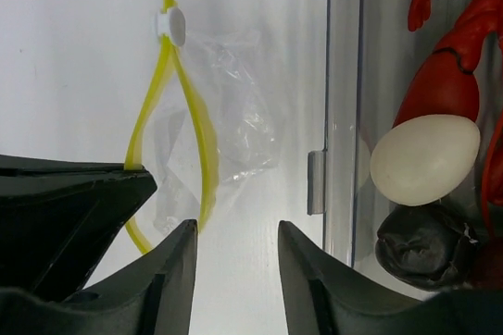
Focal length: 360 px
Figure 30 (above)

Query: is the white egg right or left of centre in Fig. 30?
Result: right
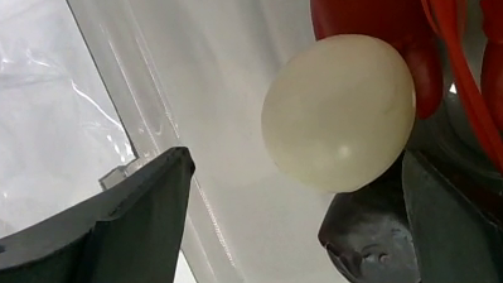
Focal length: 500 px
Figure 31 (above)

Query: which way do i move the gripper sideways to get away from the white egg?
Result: left
